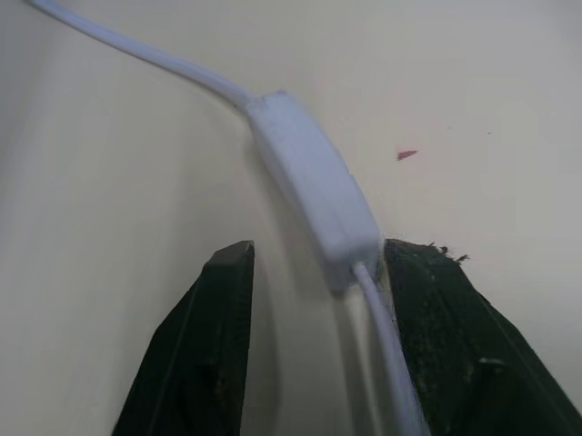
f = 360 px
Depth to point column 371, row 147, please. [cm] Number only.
13
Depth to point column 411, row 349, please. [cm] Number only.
8
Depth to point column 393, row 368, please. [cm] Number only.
9
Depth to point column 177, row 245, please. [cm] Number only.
12
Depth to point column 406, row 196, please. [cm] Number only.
12
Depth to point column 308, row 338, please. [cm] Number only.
10
